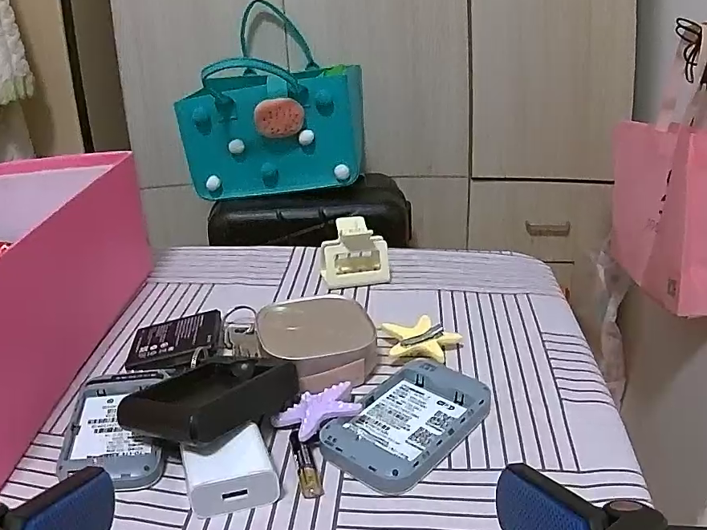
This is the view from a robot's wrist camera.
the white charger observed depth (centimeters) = 28
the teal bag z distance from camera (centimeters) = 96
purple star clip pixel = (319, 411)
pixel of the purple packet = not in the image
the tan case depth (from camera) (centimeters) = 37
